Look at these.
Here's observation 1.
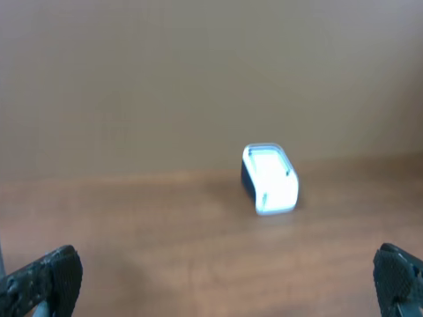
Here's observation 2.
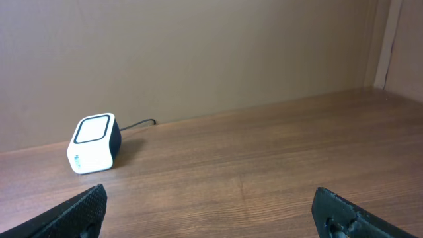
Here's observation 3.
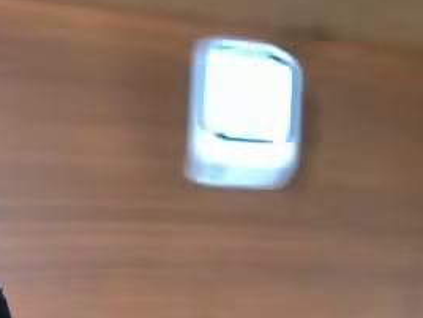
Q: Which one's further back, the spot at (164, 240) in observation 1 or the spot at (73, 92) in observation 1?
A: The spot at (73, 92) in observation 1.
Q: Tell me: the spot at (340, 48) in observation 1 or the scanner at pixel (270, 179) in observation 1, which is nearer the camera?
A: The scanner at pixel (270, 179) in observation 1.
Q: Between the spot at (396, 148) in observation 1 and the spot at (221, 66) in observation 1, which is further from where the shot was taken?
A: The spot at (396, 148) in observation 1.
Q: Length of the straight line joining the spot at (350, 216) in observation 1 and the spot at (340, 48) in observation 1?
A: Approximately 37.3 centimeters.
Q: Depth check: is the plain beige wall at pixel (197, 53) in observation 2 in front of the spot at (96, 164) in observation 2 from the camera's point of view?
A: No.
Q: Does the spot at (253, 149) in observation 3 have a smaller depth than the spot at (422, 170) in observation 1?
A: Yes.
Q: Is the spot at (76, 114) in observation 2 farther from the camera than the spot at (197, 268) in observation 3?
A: Yes.
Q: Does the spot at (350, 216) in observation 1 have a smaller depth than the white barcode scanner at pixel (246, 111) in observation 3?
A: No.
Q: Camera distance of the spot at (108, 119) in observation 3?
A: Approximately 52.1 centimeters.
